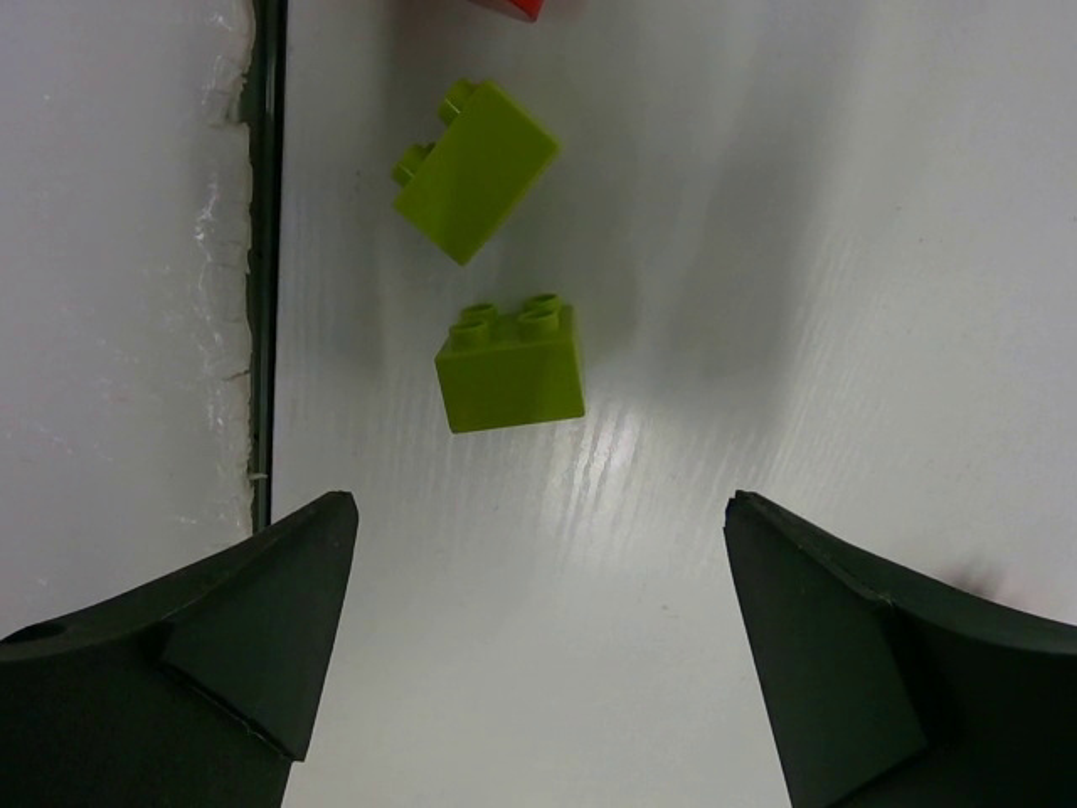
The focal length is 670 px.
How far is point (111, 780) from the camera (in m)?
0.07
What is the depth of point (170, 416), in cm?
18.2
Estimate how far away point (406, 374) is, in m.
0.18
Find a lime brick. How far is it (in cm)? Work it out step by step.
Location: (507, 366)
Edges: (438, 371), (577, 354)
Apparent span = √((577 − 438)² + (371 − 354)²) = 140 px
Physical span ≈ 3.1 cm
Depth = focal length × physical span / apparent span = 670 × 3.1 / 140 = 14.8 cm
